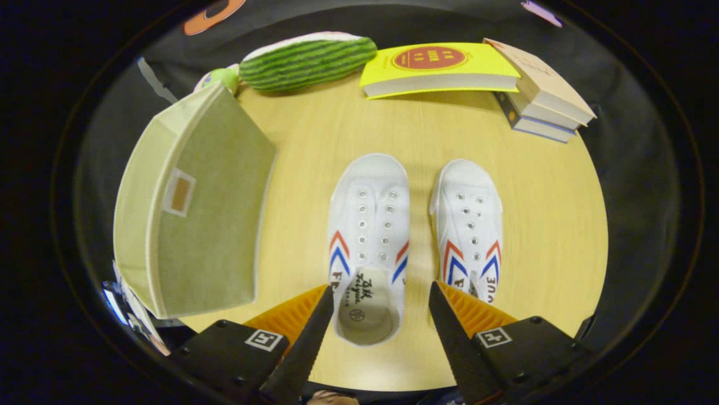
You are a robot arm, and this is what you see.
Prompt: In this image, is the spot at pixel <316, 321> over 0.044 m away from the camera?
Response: yes

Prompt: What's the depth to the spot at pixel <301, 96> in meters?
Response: 0.359 m

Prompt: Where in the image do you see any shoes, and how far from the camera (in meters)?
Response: <367, 229>, 0.187 m

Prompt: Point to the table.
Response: <536, 229>

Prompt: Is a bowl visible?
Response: no

